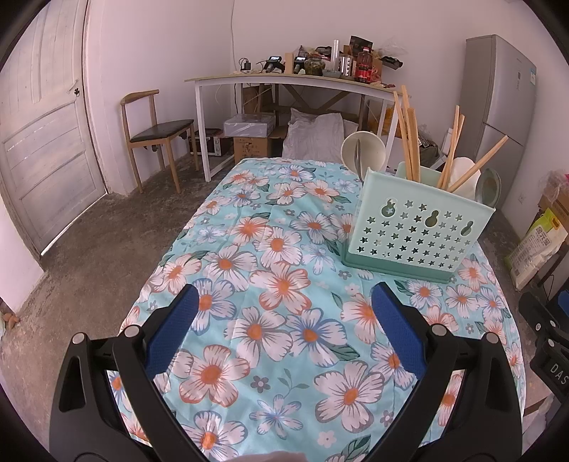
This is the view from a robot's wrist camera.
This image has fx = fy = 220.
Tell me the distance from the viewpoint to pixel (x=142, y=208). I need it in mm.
1187 mm.
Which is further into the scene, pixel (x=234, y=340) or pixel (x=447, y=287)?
Pixel (x=447, y=287).
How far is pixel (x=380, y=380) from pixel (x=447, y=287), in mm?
190 mm.
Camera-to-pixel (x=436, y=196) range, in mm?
200 mm.
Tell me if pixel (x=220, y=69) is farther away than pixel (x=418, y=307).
Yes.
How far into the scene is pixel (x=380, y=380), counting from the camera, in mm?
164 mm.
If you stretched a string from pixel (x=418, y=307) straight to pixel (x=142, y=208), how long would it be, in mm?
1470 mm.
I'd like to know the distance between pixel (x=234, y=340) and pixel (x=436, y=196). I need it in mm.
266 mm.
